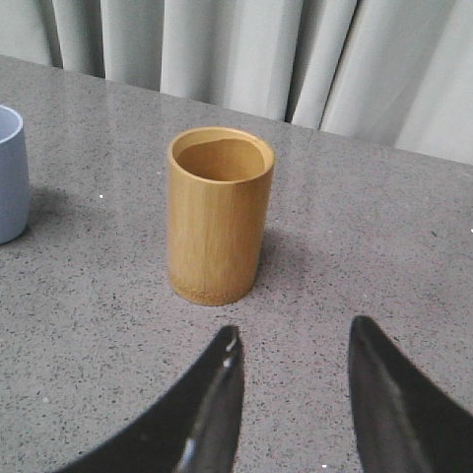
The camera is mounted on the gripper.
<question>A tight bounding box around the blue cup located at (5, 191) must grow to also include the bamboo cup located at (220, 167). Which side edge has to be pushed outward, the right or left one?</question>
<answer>Right</answer>
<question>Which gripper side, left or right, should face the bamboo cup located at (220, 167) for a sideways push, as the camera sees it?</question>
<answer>Left</answer>
